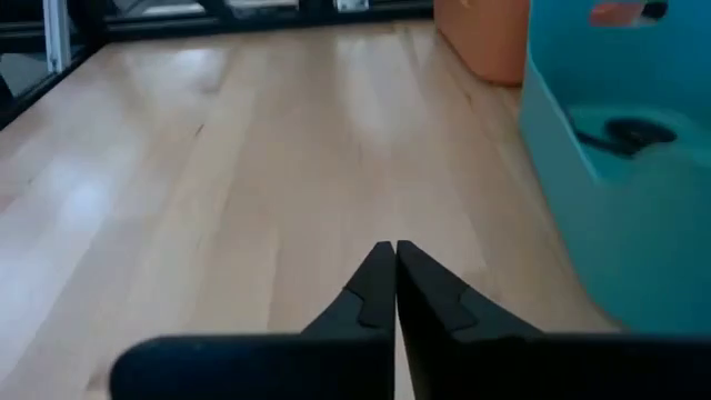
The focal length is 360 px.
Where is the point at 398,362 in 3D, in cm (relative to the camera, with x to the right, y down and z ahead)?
(2.2, 8.6, 19.6)

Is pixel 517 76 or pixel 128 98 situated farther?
pixel 128 98

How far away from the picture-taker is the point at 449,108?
1.239 ft

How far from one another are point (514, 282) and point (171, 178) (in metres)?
0.287

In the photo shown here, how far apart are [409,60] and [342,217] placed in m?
0.290

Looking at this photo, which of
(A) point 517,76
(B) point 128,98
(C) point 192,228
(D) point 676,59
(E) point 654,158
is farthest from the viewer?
(B) point 128,98

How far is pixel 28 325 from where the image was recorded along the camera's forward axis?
0.221 meters

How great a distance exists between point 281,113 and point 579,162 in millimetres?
290

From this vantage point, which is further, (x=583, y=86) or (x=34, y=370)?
(x=583, y=86)

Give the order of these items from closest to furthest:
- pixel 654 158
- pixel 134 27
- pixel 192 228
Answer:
pixel 654 158 → pixel 192 228 → pixel 134 27

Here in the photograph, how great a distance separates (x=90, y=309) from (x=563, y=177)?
0.312 metres

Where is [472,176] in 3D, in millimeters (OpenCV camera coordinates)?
(95, -22, 298)

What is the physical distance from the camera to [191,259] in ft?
0.826

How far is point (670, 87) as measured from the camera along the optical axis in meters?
0.323

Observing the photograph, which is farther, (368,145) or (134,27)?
(134,27)

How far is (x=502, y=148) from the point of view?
322mm

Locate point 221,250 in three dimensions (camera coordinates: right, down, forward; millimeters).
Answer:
(-95, 34, 256)

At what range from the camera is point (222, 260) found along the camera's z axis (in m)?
0.250

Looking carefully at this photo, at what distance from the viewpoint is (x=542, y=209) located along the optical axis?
0.266 metres

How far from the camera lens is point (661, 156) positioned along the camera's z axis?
0.457 ft

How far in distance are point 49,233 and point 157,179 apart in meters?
0.086

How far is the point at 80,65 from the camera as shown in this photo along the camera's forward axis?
53.4 centimetres

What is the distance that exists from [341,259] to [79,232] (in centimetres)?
20.6
